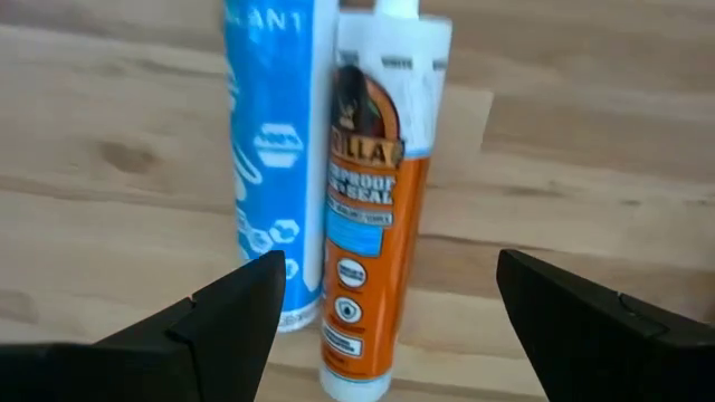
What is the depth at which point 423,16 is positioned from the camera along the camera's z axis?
0.173m

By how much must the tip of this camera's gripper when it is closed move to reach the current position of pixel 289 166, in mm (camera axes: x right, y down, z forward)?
(-44, -34, 51)

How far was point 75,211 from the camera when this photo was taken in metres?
0.230

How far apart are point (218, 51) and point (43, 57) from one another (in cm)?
9.6

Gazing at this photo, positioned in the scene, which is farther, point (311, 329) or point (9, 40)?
point (311, 329)

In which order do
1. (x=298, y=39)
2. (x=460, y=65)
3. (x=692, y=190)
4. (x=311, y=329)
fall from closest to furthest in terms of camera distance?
(x=298, y=39), (x=460, y=65), (x=692, y=190), (x=311, y=329)

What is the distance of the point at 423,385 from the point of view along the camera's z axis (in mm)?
278

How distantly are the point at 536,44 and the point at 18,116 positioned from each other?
11.19 inches

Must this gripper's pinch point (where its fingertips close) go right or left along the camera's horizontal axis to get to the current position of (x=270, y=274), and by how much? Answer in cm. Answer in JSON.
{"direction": "left", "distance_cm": 3.4}

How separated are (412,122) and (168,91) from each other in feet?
0.446

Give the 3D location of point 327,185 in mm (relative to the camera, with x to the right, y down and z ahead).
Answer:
(-18, -8, 173)

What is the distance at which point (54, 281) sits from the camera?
0.255 meters

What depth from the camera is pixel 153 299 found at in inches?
10.12

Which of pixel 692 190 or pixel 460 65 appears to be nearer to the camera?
pixel 460 65

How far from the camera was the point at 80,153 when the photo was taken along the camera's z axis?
213mm

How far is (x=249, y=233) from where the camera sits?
0.178 metres

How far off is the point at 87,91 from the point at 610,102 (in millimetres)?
278

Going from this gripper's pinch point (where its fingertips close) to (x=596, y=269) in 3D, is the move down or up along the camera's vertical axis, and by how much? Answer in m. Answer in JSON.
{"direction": "down", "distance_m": 0.024}

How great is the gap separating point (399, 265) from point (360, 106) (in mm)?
81

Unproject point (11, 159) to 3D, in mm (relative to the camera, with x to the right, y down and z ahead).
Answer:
(-213, -26, 217)

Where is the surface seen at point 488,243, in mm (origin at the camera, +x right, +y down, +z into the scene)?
(75, 26, 223)

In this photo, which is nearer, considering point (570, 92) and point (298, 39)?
point (298, 39)

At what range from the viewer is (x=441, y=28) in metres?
0.143

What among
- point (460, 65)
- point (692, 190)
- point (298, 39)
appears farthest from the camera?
point (692, 190)

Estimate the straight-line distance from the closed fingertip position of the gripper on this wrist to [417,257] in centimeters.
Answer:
12.4

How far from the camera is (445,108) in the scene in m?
0.191

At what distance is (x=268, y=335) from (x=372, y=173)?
0.085 meters
